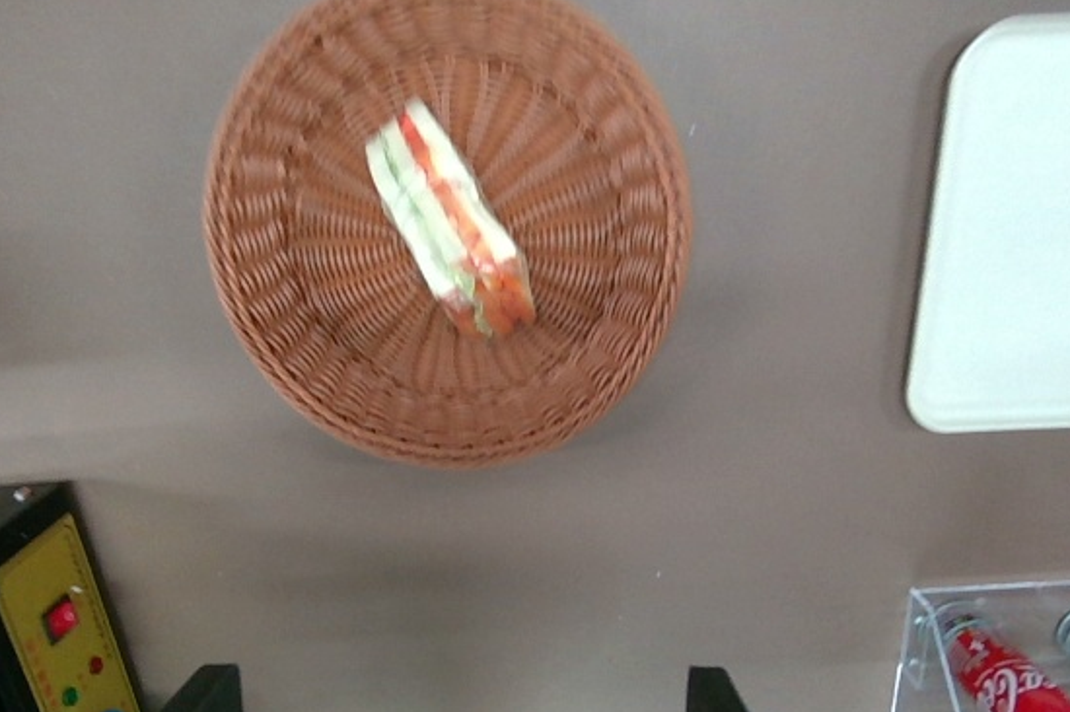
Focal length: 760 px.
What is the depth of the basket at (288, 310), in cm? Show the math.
Physical size ≈ 29.0 cm
Edges: (205, 217), (689, 217)
Size in pixels = 689 − 205 = 484 px
Depth = focal length × physical size ÷ size in pixels = 760 × 29.0 ÷ 484 = 45.5 cm
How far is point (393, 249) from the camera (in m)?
0.496
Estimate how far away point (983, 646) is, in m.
0.555
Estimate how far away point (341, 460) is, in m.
0.564
